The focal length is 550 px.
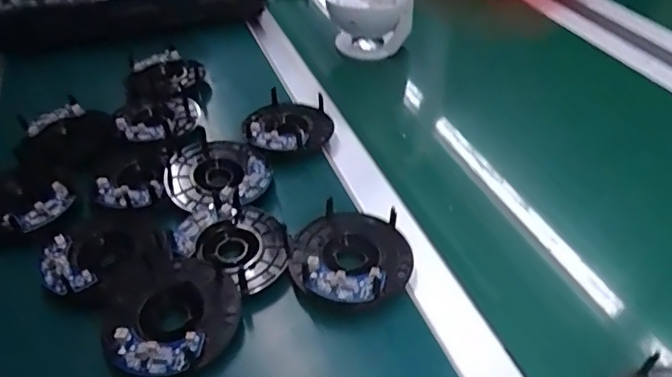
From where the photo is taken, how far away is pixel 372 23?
0.722 meters

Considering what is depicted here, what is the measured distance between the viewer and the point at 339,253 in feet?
1.559

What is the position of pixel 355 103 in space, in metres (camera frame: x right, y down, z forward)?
(0.032, -0.137, 0.884)

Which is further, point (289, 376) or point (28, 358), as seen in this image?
point (28, 358)

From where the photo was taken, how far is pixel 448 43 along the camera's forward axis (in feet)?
3.765

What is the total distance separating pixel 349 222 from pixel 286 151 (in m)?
0.132

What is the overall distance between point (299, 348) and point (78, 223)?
245 millimetres

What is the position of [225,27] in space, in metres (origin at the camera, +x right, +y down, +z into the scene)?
(-0.172, -0.251, 0.856)

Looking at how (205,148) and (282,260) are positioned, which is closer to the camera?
(282,260)

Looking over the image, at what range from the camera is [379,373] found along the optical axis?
1.301 feet

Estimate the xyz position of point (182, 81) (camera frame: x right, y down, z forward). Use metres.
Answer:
(-0.195, -0.136, 0.700)

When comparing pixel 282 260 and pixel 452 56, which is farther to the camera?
pixel 452 56

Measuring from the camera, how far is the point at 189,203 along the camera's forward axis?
0.526 meters

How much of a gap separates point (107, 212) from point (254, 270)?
16.6cm

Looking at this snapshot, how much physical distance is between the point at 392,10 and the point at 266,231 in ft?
1.253

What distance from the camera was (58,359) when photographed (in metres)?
0.544

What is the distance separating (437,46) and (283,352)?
891 mm

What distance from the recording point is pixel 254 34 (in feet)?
2.606

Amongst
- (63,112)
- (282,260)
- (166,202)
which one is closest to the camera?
(282,260)

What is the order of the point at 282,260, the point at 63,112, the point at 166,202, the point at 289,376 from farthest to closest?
the point at 63,112, the point at 166,202, the point at 282,260, the point at 289,376

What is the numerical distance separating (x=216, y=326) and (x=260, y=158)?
0.636ft

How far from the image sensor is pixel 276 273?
46.3cm

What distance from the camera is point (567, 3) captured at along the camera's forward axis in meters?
0.912
